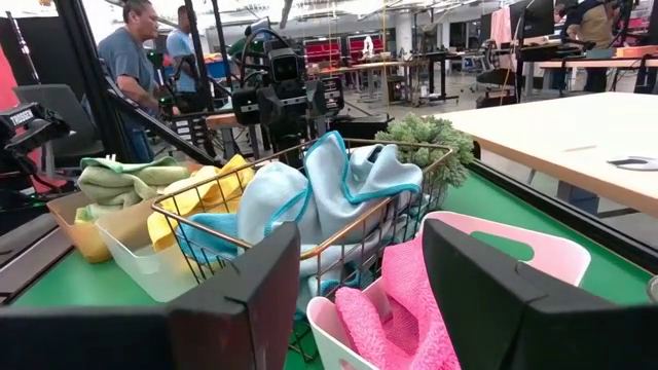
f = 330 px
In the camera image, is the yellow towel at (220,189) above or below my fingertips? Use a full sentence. The yellow towel at (220,189) appears above the fingertips in the camera image.
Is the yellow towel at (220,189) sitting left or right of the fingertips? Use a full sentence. Horizontally, the yellow towel at (220,189) is offset from the gripper to the left.
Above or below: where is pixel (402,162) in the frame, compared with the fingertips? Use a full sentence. In the frame, pixel (402,162) is above the fingertips.
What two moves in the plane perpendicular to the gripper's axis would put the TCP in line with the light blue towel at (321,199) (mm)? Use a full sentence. The in-plane displacement from the gripper axis to the light blue towel at (321,199) amounts to 17mm left and 72mm down.
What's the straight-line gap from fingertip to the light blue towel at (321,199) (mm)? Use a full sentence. The gap between the jaw tips and the light blue towel at (321,199) is about 218mm.
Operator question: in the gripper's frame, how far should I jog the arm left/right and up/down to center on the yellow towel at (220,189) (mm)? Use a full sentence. To center the yellow towel at (220,189) on the tool axis, the gripper moves 153mm left and 105mm down.
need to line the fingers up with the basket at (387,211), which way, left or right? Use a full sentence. Relative to the gripper, the basket at (387,211) is on the right.
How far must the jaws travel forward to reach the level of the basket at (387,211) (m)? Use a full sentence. Along the tool axis, the basket at (387,211) sits beyond the tool tip by 0.184m.
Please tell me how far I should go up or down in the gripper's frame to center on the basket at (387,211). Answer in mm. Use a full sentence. For the arm to point straight at the basket at (387,211), its up/down shift in the end effector's frame is 75mm down.
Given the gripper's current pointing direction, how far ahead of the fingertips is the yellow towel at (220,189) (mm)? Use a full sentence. The forward offset of the yellow towel at (220,189) from the gripper's fingertips along the gripper's pointing direction is 317mm.
